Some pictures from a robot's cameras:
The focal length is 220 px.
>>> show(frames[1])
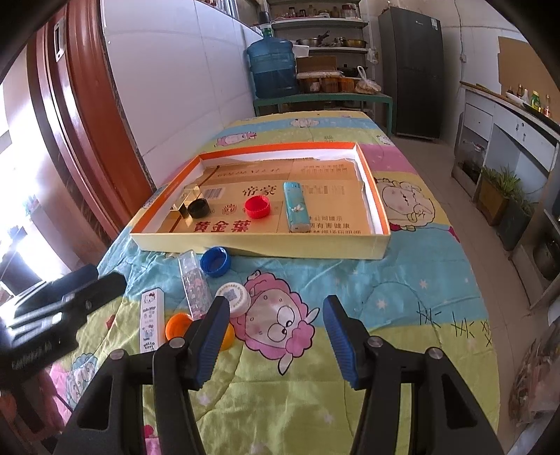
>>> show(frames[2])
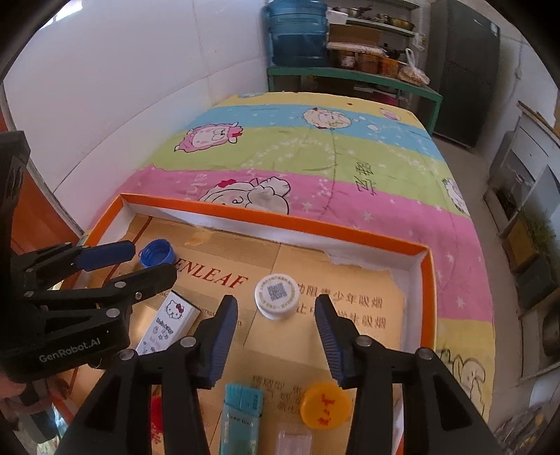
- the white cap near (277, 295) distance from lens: 13.5 centimetres.
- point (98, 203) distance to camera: 23.8 centimetres.
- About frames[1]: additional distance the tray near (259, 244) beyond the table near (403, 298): 4.0 centimetres.
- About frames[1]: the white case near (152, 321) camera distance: 16.7 centimetres.
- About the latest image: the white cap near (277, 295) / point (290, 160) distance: 17.7 centimetres.
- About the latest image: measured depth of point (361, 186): 21.5 centimetres.
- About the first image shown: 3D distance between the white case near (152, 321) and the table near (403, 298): 22.8 centimetres.
